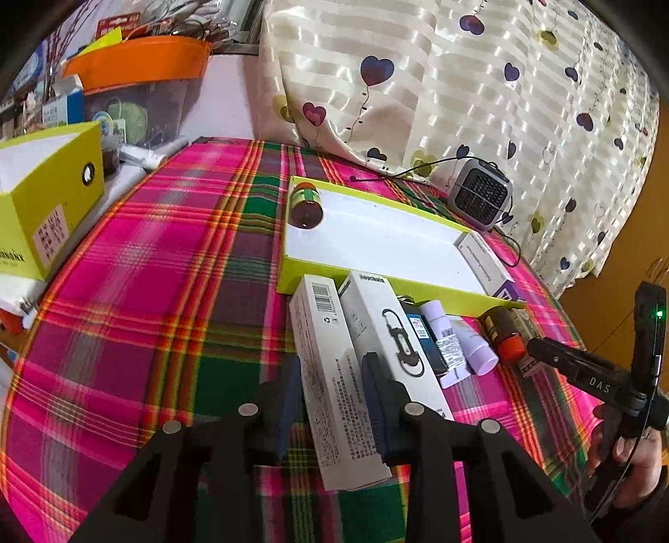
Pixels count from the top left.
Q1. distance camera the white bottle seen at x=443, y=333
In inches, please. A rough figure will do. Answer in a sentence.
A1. In this image, the depth of the white bottle seen at x=443, y=333 is roughly 7 in.

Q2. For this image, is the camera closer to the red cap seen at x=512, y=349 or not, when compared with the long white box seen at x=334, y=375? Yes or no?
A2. no

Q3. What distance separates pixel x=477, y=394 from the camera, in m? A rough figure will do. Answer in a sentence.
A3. Relative to the camera, pixel x=477, y=394 sits at a depth of 0.17 m.

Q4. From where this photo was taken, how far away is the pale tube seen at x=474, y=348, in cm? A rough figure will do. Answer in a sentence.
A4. The pale tube seen at x=474, y=348 appears at a camera distance of 18 cm.

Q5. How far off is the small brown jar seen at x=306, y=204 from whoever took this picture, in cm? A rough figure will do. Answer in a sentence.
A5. The small brown jar seen at x=306, y=204 appears at a camera distance of 23 cm.

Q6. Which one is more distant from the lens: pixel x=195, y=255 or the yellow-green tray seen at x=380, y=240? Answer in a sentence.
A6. Between the yellow-green tray seen at x=380, y=240 and pixel x=195, y=255, the one that lies farther from the camera is the yellow-green tray seen at x=380, y=240.

